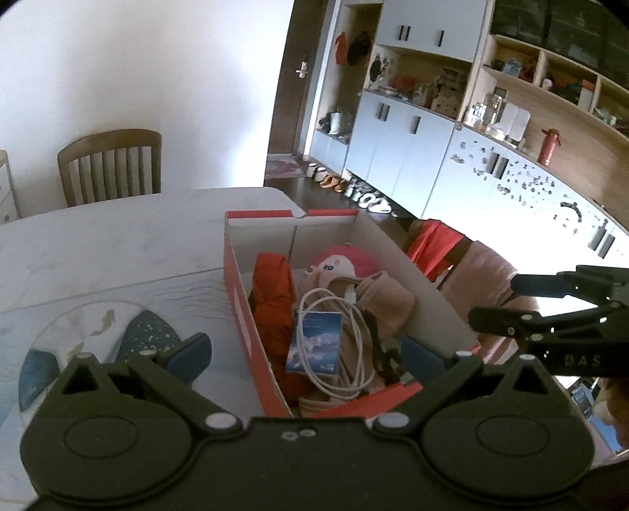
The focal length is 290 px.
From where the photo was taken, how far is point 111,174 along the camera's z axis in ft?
2.954

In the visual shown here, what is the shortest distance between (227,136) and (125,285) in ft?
3.307

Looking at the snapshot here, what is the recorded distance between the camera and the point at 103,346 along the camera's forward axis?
0.877 feet

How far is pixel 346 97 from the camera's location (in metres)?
2.513

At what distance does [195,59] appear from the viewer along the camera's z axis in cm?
85.3

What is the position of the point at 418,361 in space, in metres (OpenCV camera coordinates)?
(0.045, 0.038, 0.110)

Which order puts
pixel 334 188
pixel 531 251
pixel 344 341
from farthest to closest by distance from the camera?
pixel 334 188 > pixel 531 251 > pixel 344 341

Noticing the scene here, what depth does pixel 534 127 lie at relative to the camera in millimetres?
1307

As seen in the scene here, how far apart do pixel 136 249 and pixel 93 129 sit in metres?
0.843

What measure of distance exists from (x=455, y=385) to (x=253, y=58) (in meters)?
1.294

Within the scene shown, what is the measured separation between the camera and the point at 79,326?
0.276 meters

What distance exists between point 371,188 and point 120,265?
229.3cm

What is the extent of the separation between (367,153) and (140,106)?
185.8cm

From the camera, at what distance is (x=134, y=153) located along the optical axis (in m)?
0.910

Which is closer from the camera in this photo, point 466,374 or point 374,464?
point 374,464

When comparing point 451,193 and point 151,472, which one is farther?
point 451,193

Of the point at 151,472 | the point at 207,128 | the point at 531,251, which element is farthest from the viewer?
the point at 531,251

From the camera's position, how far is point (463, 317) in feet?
1.900

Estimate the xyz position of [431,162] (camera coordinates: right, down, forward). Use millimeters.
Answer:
(839, -727, 1797)

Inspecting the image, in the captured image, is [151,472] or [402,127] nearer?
[151,472]

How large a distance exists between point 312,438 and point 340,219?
383 millimetres

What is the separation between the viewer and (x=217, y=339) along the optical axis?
31.8cm

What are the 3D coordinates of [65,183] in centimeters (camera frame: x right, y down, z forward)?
(-88.2, -30.9, 75.4)
